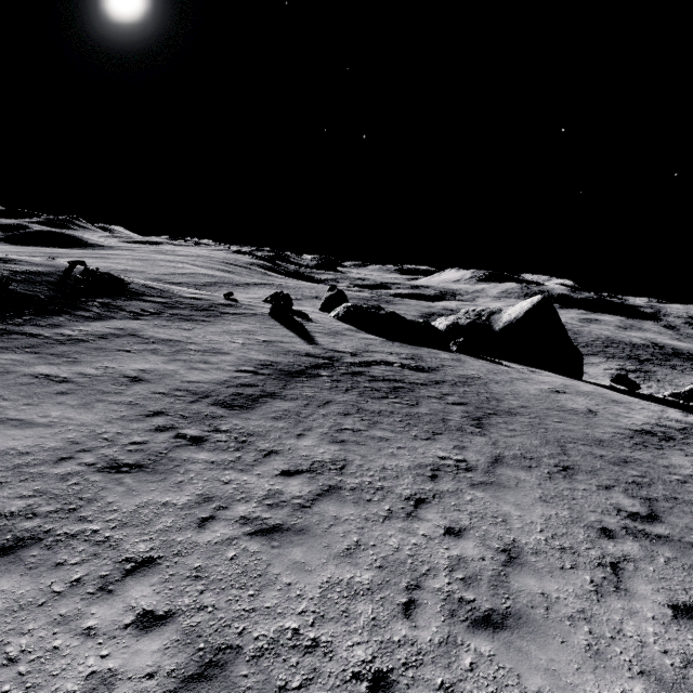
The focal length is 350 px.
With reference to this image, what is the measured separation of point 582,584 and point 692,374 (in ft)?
230

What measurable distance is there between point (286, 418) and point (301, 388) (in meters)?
2.78

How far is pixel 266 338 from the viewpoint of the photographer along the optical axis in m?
20.6

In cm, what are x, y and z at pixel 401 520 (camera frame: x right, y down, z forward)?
(122, 389, 775)

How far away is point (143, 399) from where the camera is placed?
1165 centimetres

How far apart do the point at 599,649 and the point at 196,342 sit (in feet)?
58.8

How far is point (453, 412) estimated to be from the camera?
14.2 metres

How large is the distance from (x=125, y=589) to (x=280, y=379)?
9912mm

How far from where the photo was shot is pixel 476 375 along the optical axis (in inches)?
782

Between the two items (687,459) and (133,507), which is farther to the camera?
(687,459)

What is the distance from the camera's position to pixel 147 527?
6598 mm

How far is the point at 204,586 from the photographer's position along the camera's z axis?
5.62 meters

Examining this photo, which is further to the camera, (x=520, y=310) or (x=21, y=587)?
(x=520, y=310)

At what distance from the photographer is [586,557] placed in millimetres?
7434

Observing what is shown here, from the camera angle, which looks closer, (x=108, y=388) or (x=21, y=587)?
(x=21, y=587)

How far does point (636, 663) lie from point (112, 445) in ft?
37.3

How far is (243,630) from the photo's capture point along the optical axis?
16.5ft

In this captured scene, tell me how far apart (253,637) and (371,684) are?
68.5 inches

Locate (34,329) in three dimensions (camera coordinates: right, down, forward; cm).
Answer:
(-1483, -80, 1645)

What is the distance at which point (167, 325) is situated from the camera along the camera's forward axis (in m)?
20.1

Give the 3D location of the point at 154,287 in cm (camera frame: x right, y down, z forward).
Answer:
(-1591, -489, 2869)

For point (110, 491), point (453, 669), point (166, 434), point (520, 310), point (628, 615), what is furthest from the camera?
point (520, 310)

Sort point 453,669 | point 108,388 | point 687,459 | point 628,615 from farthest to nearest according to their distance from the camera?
point 687,459
point 108,388
point 628,615
point 453,669
